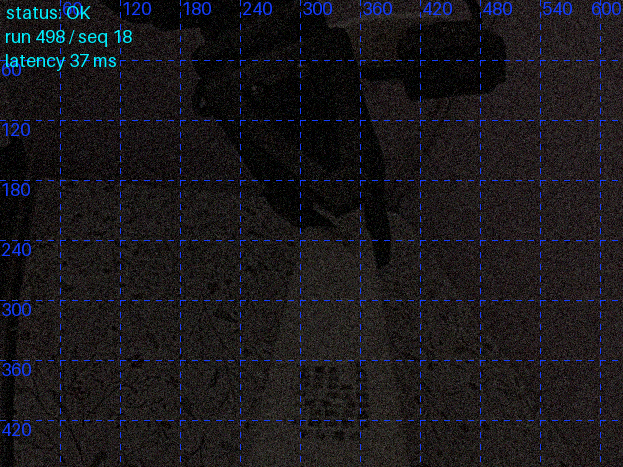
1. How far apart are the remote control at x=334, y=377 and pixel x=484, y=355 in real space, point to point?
68.1 cm
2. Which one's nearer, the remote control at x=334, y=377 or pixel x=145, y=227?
The remote control at x=334, y=377
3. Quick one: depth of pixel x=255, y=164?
23.2 cm
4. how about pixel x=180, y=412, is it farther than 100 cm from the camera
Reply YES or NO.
NO
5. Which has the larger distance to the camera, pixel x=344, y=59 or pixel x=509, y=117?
Pixel x=509, y=117
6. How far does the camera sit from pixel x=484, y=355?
69.9 cm
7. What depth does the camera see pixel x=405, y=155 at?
98.0 cm
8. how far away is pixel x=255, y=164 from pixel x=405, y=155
79.3 cm
